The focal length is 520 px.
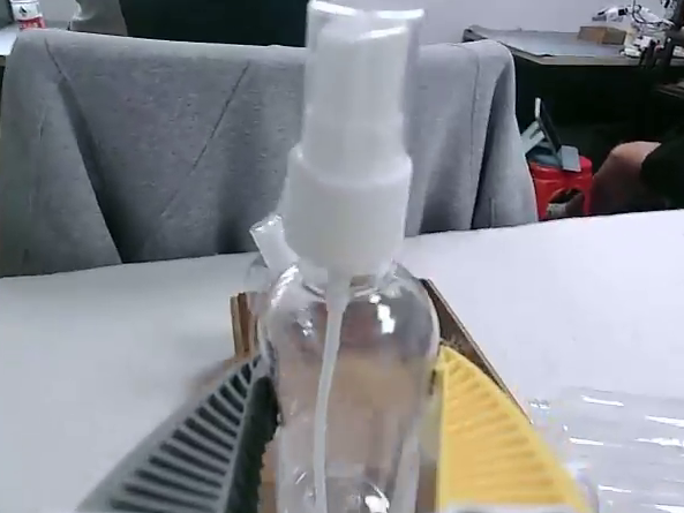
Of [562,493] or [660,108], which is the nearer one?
[562,493]

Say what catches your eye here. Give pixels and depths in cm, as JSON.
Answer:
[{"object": "bottle", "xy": [347, 353], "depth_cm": 10.3}]

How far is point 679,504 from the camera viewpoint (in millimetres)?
300

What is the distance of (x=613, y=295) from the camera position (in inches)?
19.15

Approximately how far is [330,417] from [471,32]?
93.95 inches

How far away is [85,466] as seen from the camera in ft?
1.01

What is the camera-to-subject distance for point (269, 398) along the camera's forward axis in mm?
110

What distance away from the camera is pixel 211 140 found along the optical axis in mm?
459

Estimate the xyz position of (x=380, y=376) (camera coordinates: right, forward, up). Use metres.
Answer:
(0.008, 0.105, -0.024)

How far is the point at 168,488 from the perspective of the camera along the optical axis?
0.08 m

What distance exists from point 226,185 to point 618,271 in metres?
0.39

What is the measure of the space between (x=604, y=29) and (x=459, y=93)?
2.03m

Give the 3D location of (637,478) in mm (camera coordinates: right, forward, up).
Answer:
(177, 315, -133)

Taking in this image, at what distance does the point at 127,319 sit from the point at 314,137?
1.273 ft

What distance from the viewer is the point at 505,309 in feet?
1.51

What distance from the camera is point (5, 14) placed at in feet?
5.16

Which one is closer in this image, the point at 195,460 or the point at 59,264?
the point at 195,460
